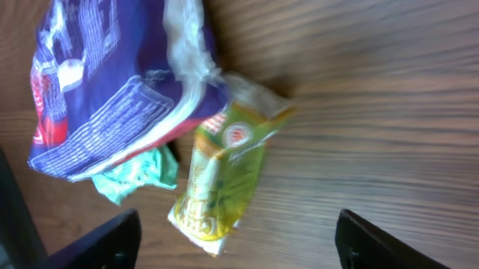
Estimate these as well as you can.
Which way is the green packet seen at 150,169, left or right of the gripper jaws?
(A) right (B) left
(B)
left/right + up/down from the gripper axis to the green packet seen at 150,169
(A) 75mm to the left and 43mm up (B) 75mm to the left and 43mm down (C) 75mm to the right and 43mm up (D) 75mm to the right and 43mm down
(B)
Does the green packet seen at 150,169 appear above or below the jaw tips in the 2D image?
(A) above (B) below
(A)
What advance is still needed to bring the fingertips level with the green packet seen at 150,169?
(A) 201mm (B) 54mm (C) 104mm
(C)
